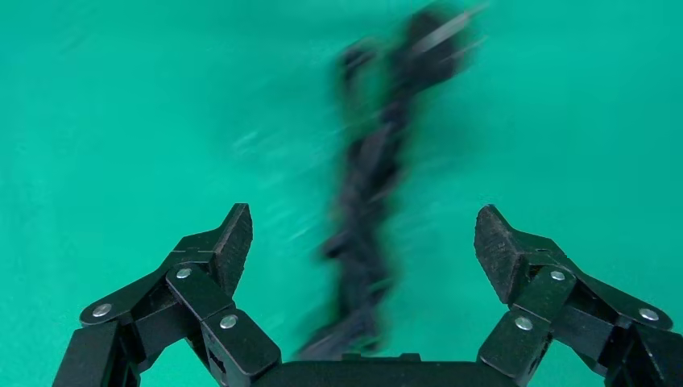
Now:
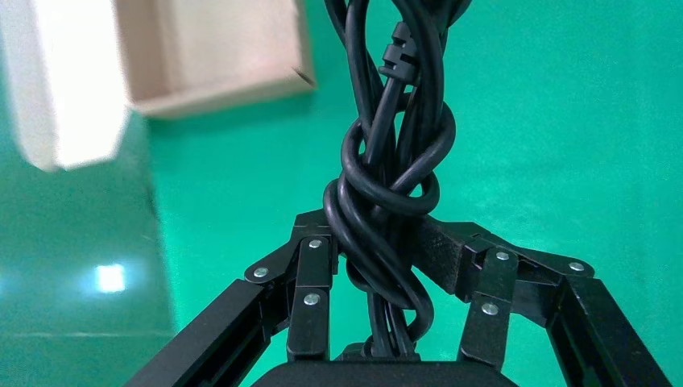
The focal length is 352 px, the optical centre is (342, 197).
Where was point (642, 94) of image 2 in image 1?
out of view
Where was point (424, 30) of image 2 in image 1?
moved
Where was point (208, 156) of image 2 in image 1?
out of view
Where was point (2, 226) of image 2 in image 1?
out of view
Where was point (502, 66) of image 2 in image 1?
out of view
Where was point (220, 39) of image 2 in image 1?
out of view
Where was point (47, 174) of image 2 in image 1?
out of view
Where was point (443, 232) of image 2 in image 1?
on the gripper
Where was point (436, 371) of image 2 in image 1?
on the gripper
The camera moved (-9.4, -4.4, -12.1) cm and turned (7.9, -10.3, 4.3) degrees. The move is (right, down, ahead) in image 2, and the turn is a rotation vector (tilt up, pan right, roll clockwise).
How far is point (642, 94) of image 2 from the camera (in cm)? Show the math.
Match in image 1: out of view, so can't triangulate
Depth by eye: about 30.1 cm
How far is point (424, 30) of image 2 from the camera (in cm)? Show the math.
Match in image 1: it moved, so can't triangulate
Depth by eye: about 11.1 cm
